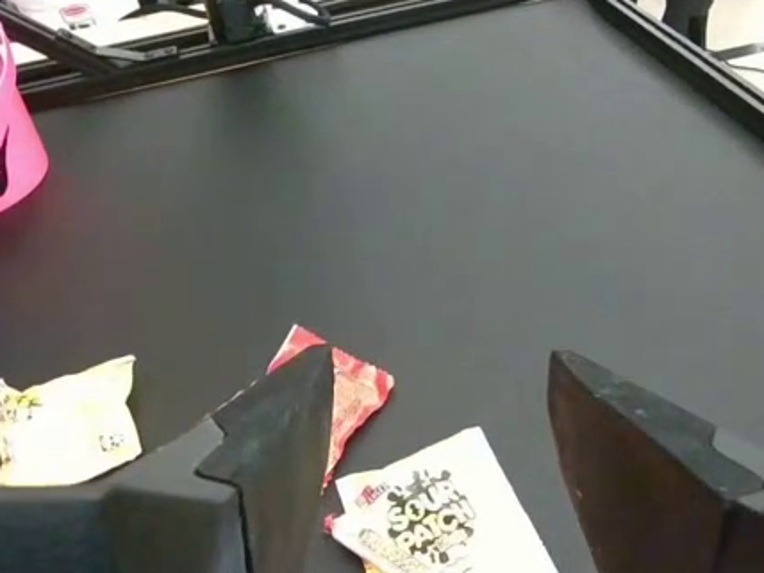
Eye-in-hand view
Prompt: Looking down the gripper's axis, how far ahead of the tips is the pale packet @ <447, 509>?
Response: About 10.9 centimeters, forward only.

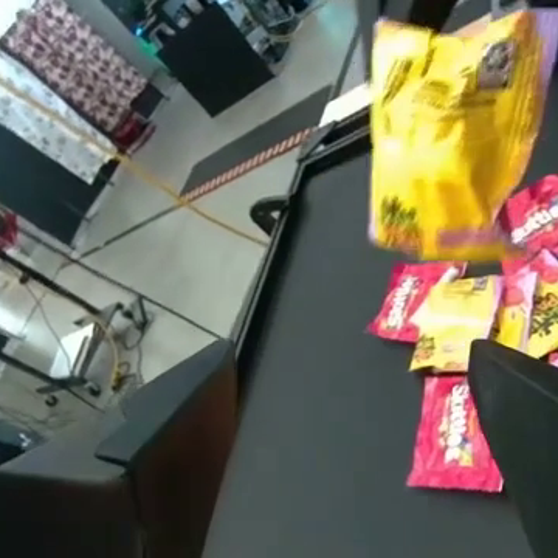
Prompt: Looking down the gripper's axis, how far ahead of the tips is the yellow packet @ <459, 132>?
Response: About 6.8 centimeters, forward only.

